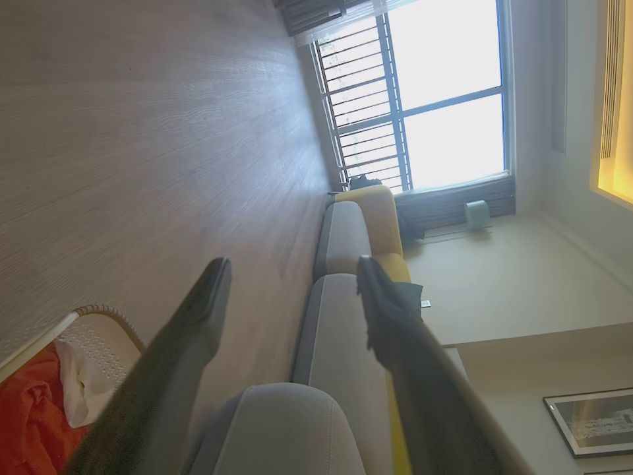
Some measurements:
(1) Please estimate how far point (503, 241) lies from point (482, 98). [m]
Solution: 1.55
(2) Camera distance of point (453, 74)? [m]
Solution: 3.41
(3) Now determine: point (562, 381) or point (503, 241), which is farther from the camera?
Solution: point (503, 241)
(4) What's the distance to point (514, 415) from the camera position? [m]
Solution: 2.08
